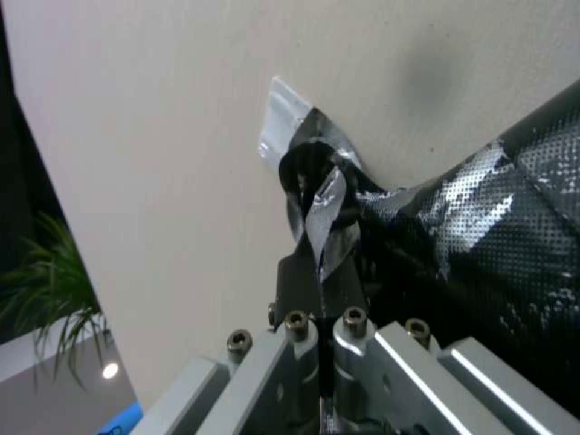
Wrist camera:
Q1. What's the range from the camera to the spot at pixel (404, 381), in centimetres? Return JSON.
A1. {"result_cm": 7}

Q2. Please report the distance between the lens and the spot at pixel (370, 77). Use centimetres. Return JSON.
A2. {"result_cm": 14}

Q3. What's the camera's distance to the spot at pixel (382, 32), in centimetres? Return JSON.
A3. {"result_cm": 13}

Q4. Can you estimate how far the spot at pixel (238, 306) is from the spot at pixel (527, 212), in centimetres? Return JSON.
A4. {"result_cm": 22}

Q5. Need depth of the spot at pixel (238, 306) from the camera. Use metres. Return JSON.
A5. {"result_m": 0.26}

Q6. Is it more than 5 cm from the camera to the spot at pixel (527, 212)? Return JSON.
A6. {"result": true}

